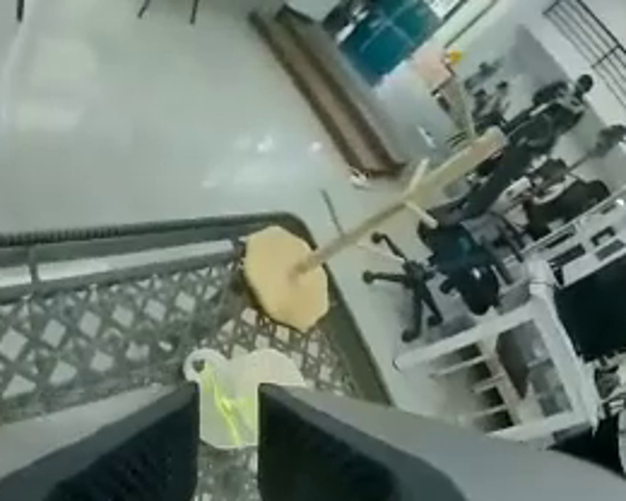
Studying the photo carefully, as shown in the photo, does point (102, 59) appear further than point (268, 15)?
No

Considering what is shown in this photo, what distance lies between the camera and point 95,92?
4.176ft

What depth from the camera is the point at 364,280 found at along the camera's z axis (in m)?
1.970

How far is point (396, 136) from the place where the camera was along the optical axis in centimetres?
296.6

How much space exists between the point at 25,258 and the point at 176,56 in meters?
1.912

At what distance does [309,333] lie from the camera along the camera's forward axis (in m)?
0.530

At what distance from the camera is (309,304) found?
0.522 m

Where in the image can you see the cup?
(229, 376)

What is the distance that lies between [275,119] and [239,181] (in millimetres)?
712

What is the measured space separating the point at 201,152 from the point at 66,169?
0.640m

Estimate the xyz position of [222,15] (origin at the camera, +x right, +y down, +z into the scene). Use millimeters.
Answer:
(-647, -1840, 2433)

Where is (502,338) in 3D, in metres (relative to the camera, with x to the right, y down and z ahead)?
(1.049, 0.489, 1.968)

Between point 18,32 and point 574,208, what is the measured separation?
4.147m

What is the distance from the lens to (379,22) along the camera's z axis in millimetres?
3332

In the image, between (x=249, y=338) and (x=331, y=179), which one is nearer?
(x=249, y=338)

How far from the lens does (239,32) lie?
2.469m

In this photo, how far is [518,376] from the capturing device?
1874 millimetres

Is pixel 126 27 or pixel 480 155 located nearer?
pixel 480 155
